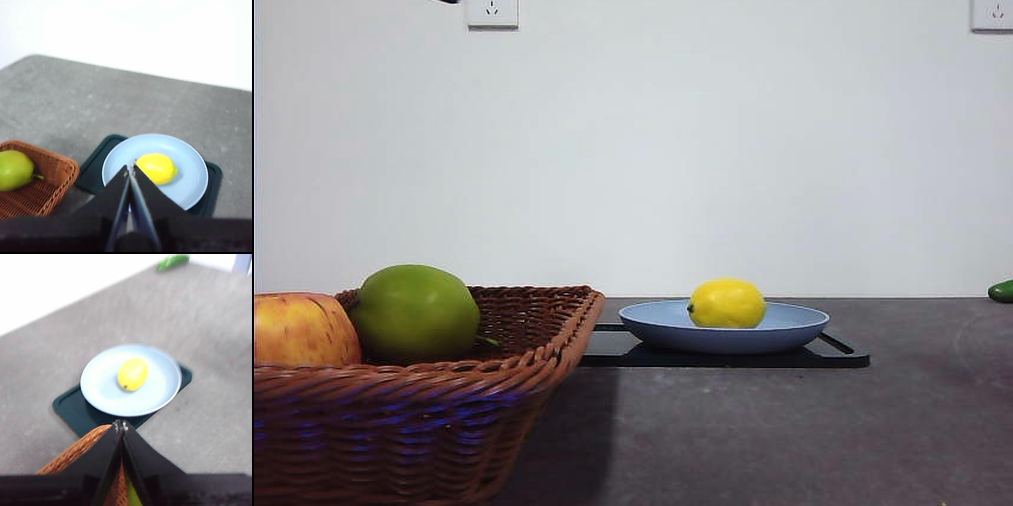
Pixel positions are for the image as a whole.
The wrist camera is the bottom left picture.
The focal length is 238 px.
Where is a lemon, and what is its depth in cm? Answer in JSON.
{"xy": [133, 374], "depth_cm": 46.3}
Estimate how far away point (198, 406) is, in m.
0.46
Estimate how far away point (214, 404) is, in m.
0.46
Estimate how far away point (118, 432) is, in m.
0.11
